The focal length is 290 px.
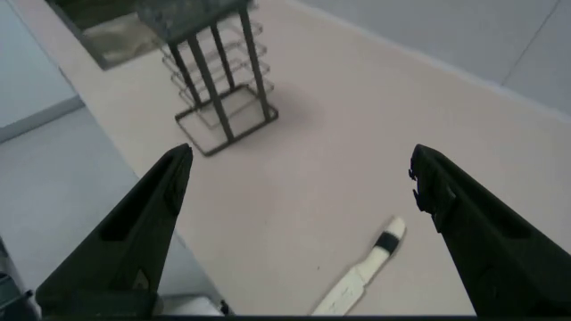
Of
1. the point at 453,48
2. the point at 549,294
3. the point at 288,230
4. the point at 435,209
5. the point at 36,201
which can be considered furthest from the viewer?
the point at 36,201

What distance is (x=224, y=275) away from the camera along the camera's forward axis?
352mm

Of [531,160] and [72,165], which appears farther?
[72,165]

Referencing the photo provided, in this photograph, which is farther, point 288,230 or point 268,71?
point 268,71

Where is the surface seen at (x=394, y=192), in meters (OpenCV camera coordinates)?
(0.157, 0.045, 0.413)

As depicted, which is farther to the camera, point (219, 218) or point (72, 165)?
point (72, 165)

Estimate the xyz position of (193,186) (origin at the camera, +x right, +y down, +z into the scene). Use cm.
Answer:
(-13.7, 3.9, 43.4)

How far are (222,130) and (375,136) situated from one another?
0.848 ft

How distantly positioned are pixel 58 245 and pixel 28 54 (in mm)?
858

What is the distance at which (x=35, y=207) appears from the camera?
1.370 meters

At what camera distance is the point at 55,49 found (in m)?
0.727

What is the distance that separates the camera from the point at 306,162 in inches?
17.78

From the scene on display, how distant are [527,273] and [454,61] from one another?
2.085 ft

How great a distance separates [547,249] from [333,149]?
399mm

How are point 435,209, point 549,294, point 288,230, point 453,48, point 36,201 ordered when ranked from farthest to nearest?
1. point 36,201
2. point 453,48
3. point 288,230
4. point 435,209
5. point 549,294

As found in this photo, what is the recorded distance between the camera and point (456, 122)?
495mm

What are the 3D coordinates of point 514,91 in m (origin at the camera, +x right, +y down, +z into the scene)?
(0.426, -0.129, 0.531)

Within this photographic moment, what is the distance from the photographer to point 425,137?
47.5cm

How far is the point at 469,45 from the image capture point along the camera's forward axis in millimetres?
545

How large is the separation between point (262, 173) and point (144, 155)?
0.664 ft

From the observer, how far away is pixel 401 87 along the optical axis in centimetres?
55.7

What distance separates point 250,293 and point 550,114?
22.92 inches

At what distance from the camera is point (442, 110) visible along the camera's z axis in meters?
0.515
